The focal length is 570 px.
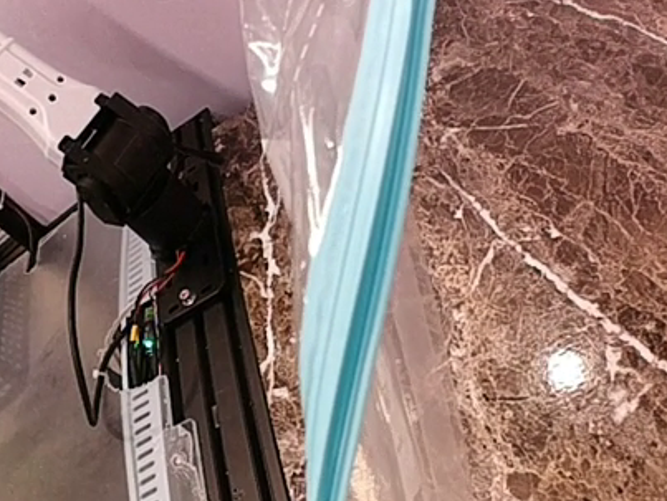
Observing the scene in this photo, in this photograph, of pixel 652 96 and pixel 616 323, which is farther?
pixel 652 96

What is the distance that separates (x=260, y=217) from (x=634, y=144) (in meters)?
0.309

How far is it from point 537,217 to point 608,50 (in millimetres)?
185

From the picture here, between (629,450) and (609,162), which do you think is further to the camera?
(609,162)

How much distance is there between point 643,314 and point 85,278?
20.82 inches

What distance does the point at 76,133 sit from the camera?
40.1 centimetres

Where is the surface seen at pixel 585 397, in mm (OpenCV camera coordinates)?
(134, 76, 273)

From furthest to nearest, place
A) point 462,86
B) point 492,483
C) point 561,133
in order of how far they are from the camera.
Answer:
1. point 462,86
2. point 561,133
3. point 492,483

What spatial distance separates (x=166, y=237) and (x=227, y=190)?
88mm

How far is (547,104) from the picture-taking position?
41.2 centimetres

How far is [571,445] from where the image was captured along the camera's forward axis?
261mm

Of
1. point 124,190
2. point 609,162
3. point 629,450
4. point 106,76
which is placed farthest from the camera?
point 106,76

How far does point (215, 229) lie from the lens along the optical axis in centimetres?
50.3

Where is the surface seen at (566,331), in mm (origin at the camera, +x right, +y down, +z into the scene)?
(132, 44, 300)

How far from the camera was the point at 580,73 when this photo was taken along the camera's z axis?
41.5 centimetres

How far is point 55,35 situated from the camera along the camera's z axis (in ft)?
1.831

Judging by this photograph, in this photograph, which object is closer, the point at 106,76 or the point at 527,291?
the point at 527,291

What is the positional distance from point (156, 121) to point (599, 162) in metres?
0.331

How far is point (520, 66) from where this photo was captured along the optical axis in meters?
0.452

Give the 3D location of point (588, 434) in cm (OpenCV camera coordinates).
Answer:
(13.2, 9.2, 26.0)

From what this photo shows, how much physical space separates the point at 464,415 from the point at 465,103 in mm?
268

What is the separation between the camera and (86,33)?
0.569 metres

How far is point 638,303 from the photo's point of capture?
28.8 cm
